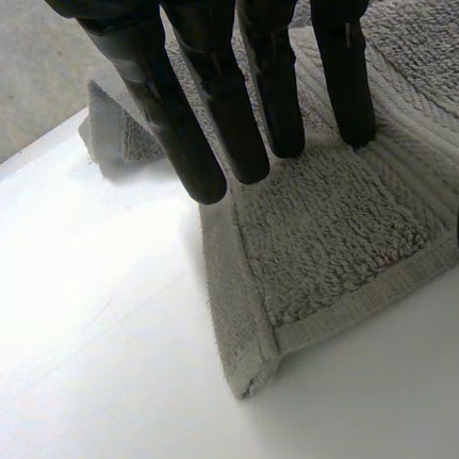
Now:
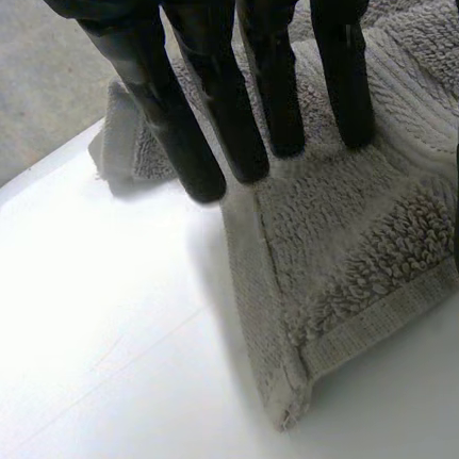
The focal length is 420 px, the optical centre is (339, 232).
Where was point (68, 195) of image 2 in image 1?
[59, 177]
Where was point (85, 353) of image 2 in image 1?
[77, 320]
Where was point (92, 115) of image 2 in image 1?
[82, 99]
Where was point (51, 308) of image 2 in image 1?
[45, 282]
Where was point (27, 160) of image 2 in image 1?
[17, 143]
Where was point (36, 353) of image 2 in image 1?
[32, 321]
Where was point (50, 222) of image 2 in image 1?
[42, 203]
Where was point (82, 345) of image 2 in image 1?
[74, 314]
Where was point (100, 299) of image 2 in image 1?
[91, 273]
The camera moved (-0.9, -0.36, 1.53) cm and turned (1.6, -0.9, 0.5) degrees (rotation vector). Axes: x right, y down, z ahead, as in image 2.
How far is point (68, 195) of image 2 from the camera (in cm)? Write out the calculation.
In image 1: (59, 177)
Lens distortion: small
Without the rotation = (59, 177) rotated by (-1.6, 0.9, -0.5) degrees = (69, 192)
Shift in y = 192 - 195 = -3 px, too small to triangulate
Estimated depth ~ 34.6 cm
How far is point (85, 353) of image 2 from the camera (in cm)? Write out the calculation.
In image 1: (77, 320)
Lens distortion: small
Without the rotation = (77, 320) rotated by (-1.6, 0.9, -0.5) degrees = (85, 334)
Shift in y = 334 - 353 = -19 px
Pixels from centre = 334 - 232 = 102 px
Depth = (focal length * move down - pixels from centre * move ahead) / shift = (420 * (-0.36) - 102 * 1.53) / (-19) = (-151.2 - 156.06) / (-19) = -307.26 / (-19) = 16.2 cm
